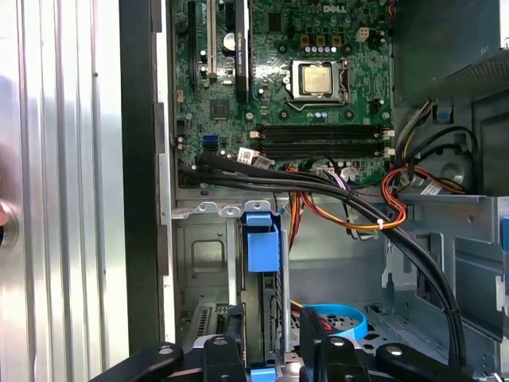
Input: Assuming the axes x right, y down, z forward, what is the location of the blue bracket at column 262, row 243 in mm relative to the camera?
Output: (5, 32, 211)
